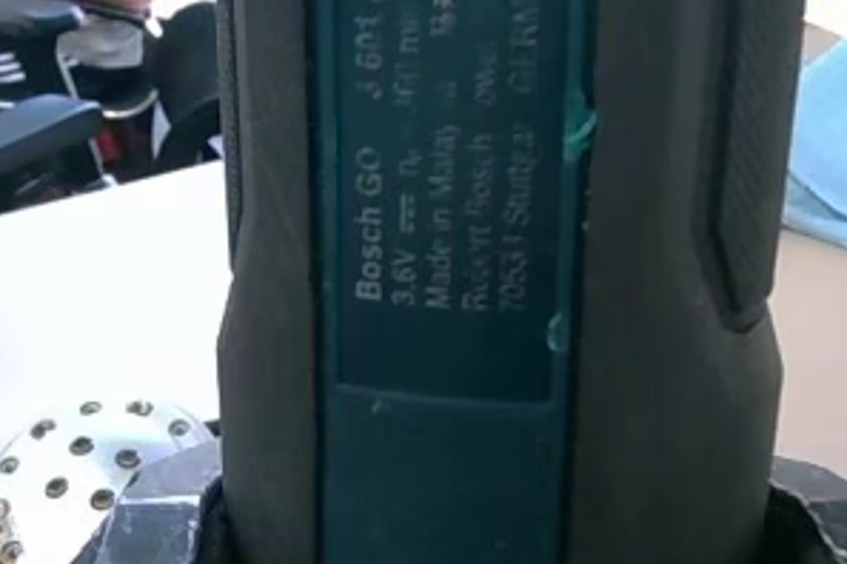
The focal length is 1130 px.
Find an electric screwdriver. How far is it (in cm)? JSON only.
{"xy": [509, 35], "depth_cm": 5.7}
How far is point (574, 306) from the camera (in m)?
0.06
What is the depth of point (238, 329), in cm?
6.8
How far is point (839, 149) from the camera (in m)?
0.57
